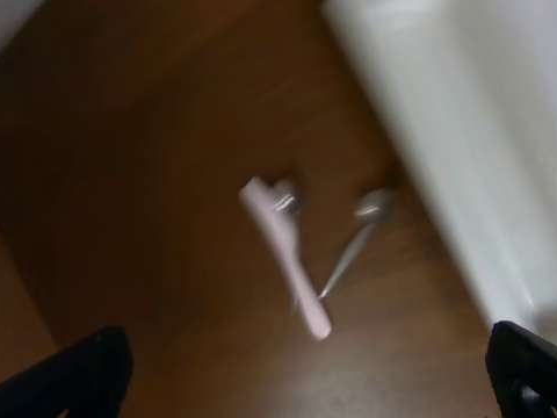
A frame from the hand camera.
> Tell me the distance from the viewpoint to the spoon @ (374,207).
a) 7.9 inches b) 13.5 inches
b)
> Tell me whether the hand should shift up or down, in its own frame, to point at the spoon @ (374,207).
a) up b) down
b)
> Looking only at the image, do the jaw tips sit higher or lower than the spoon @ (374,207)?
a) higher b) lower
b)
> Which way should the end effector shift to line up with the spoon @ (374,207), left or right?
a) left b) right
b)
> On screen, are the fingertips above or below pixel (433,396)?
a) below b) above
b)
